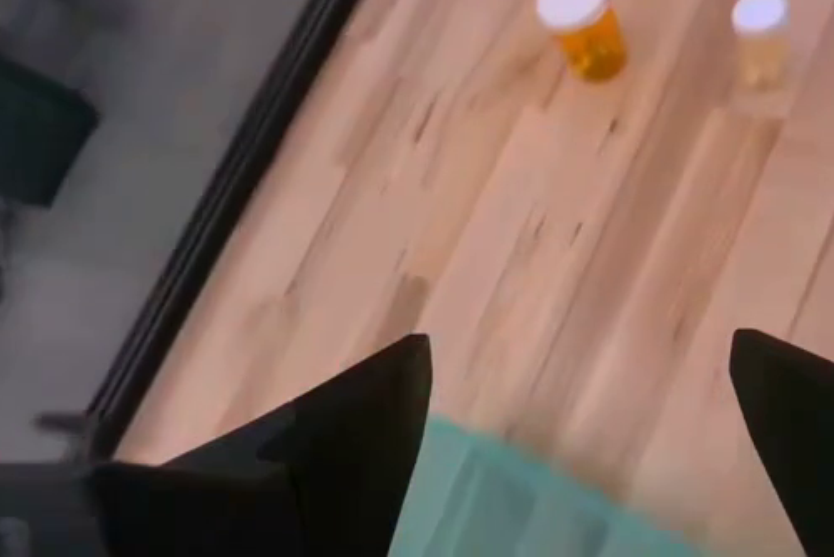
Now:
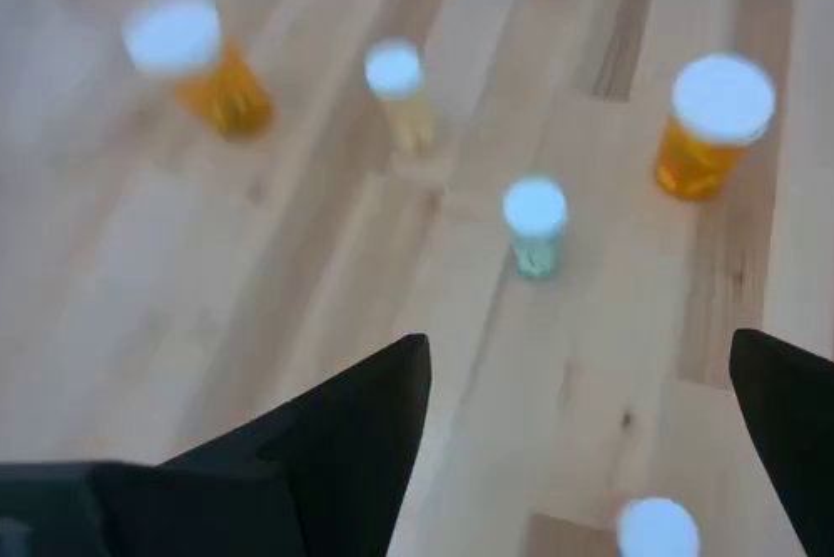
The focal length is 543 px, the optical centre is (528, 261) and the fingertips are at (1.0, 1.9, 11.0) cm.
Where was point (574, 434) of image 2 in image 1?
out of view
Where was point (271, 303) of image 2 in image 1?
[626, 221]
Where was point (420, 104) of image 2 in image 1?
[779, 41]
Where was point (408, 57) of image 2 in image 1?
out of view
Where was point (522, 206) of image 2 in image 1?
out of view
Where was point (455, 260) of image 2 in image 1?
[793, 189]
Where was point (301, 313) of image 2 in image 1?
[651, 231]
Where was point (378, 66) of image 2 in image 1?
[745, 8]
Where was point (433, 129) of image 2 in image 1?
[780, 64]
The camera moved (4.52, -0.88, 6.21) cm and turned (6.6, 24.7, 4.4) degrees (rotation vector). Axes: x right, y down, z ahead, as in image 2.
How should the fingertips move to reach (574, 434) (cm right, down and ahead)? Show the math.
In image 1: out of view, so can't triangulate
Depth ~ 25.5 cm
Right of the camera = (x - centre x) * depth / focal length = (574 - 528) * 25.5 / 543 = 2.2 cm
Down from the camera = (y - centre y) * depth / focal length = (434 - 261) * 25.5 / 543 = 8.1 cm
Offset = (right, down, depth) - fingertips = (2.2, 8.1, 25.5) - (1.0, 1.9, 11.0) = (1.2, 6.2, 14.5) cm
Would the fingertips close on that exact spot? no
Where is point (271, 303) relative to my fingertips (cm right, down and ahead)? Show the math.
In image 1: (626, 221)
Lens distortion: small
Corrected for the turn = (626, 221) rotated by (-6.6, -24.7, -4.4) degrees = (387, 286)
Parallax in x = 387 - 271 = 116 px
Pixels from centre = 387 - 528 = -141 px
Depth = (focal length * move right - pixels from centre * move ahead) / parallax = (543 * 4.52 - (-141) * 6.21) / 116 = (2454.36 - (-875.61)) / 116 = 3329.97 / 116 = 28.7 cm
Right of the camera = (x - centre x) * depth / focal length = (271 - 528) * 28.7 / 543 = -13.6 cm
Down from the camera = (y - centre y) * depth / focal length = (303 - 261) * 28.7 / 543 = 2.2 cm
Offset = (right, down, depth) - fingertips = (-13.6, 2.2, 28.7) - (1.0, 1.9, 11.0) = (-14.6, 0.3, 17.7) cm
Would the fingertips close on that exact spot? no
